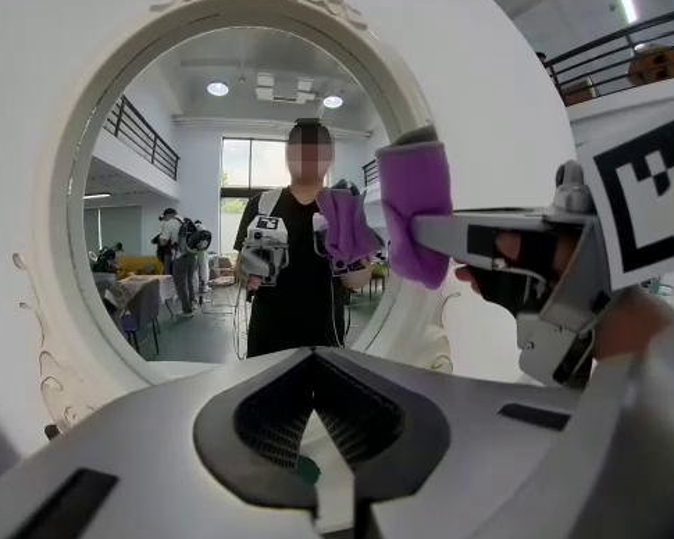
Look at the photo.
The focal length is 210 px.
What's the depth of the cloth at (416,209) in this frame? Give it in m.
0.160 metres
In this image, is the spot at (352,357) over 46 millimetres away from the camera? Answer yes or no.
yes
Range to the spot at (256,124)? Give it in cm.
453.7 centimetres
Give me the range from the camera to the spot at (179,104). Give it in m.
3.472 metres
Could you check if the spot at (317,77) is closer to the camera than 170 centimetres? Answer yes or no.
no
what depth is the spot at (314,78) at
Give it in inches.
143.8 inches
